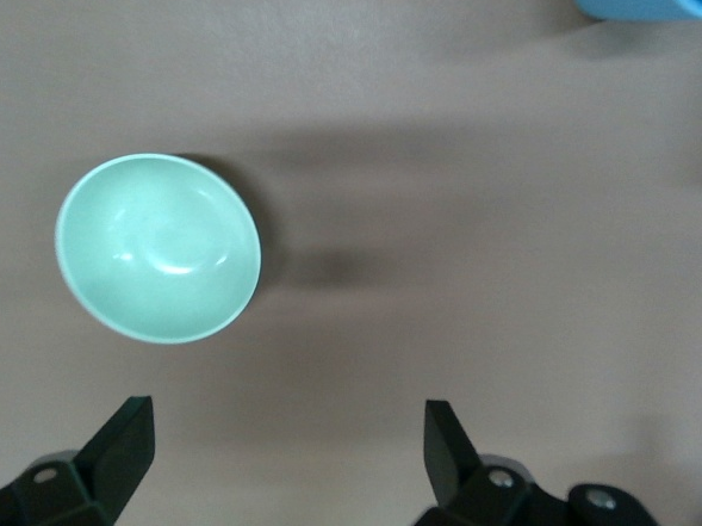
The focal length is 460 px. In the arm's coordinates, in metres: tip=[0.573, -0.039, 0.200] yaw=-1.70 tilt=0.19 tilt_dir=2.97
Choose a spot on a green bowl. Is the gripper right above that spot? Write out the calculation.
Green bowl: at (157, 240)
Spot straight below the gripper: (308, 239)
Gap right in the image ≈ -0.115 m
Gap up in the image ≈ 0.001 m
Image right, in the arm's axes = (cos(yaw), sin(yaw)) = (cos(-1.70), sin(-1.70)) = (-0.129, -0.992)
Image up, in the arm's axes = (-sin(yaw), cos(yaw)) = (0.992, -0.129)
Move = gap right × image right + gap up × image up = -0.115 × (-0.129, -0.992) + 0.001 × (0.992, -0.129) = (0.016, 0.114) m
Goal = tip + move = (0.573, -0.039) + (0.016, 0.114) = (0.589, 0.075) m
Length of the move = √(0.016² + 0.114²) = 0.115 m
Lined up (within 0.02 m)? 0.115 ≥ 0.02, so no
